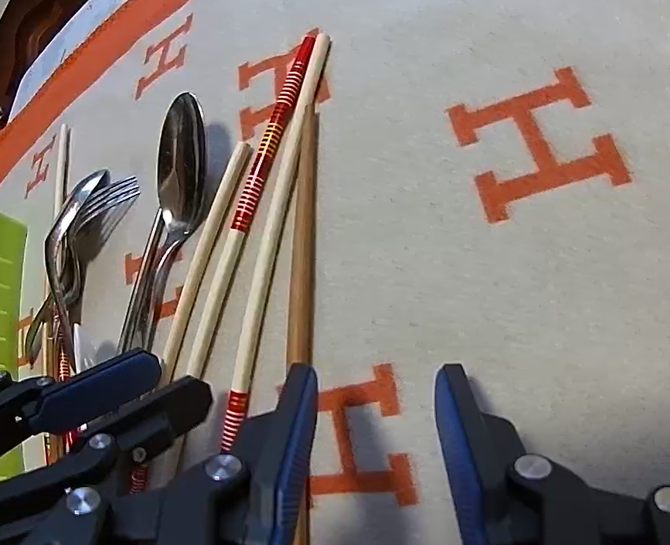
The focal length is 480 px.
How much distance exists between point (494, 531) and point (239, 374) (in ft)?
0.381

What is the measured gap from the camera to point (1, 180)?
1.360 feet

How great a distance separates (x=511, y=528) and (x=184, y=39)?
291mm

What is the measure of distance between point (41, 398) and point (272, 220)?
110 mm

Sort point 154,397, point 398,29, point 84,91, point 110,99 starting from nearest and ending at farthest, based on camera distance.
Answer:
1. point 154,397
2. point 398,29
3. point 110,99
4. point 84,91

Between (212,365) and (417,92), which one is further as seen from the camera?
(212,365)

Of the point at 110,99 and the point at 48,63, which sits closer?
the point at 110,99

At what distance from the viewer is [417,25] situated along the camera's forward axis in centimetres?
16.5

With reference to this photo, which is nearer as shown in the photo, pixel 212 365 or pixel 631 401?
pixel 631 401

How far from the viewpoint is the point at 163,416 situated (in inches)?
5.69

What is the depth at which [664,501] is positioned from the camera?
0.064m

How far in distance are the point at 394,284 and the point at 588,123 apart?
79 millimetres

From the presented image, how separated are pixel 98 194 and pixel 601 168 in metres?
0.247

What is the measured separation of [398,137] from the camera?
0.158 m

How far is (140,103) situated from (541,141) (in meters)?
0.237

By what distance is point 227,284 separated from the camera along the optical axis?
18.5cm

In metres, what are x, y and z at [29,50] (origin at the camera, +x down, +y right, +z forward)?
(-0.368, -0.534, 0.622)

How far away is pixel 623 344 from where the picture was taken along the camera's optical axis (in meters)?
0.107

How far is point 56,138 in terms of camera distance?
33.6 cm

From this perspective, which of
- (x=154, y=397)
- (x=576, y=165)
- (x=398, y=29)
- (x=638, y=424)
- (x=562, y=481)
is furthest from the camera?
(x=398, y=29)

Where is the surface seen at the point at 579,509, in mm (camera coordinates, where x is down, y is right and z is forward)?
(42, 42, 67)

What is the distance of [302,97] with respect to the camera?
0.598ft

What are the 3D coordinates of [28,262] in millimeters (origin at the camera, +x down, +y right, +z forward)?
(-5, -239, 313)
